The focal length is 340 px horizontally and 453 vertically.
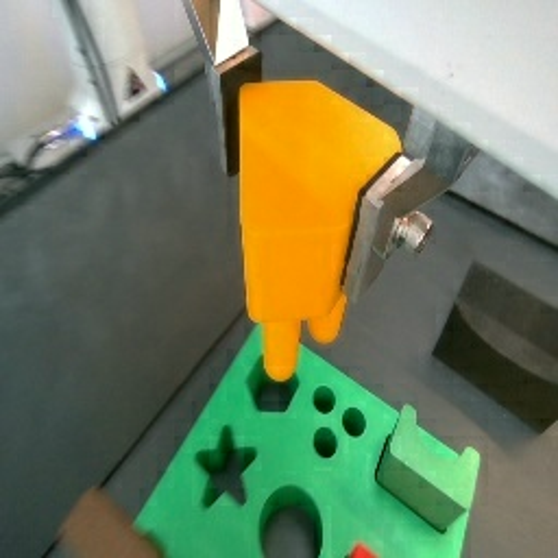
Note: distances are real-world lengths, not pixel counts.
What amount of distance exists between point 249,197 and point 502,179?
0.520m

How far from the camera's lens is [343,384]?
33.8 cm

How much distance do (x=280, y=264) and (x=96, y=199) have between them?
0.291 meters

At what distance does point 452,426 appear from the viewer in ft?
1.193

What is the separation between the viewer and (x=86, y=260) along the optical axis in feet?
1.120

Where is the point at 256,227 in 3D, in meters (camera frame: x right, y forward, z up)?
(-0.006, 0.121, 0.014)

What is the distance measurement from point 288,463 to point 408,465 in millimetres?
103

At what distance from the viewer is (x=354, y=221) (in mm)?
126

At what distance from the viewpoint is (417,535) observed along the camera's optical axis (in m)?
0.271

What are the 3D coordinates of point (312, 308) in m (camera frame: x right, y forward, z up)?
(0.017, 0.148, -0.009)

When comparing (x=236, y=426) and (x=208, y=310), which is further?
(x=208, y=310)

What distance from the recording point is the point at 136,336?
0.366 meters

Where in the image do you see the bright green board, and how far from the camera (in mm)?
(273, 447), 310 mm

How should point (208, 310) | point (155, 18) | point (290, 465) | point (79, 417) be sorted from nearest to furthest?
point (290, 465) < point (79, 417) < point (208, 310) < point (155, 18)

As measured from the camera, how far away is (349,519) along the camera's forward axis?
27.8 centimetres

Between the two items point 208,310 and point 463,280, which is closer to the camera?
point 208,310

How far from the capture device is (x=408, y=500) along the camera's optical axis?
275 millimetres

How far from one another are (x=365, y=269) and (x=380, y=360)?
302mm
